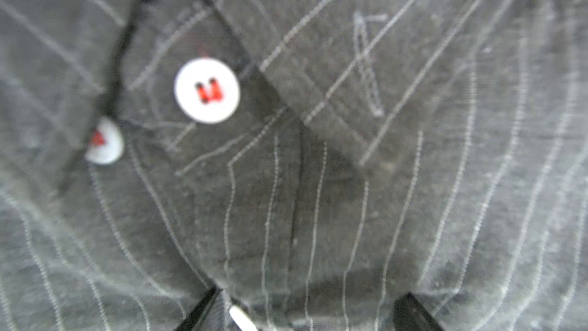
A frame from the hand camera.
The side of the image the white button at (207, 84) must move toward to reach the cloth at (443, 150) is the right.
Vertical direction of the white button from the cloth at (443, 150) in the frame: up
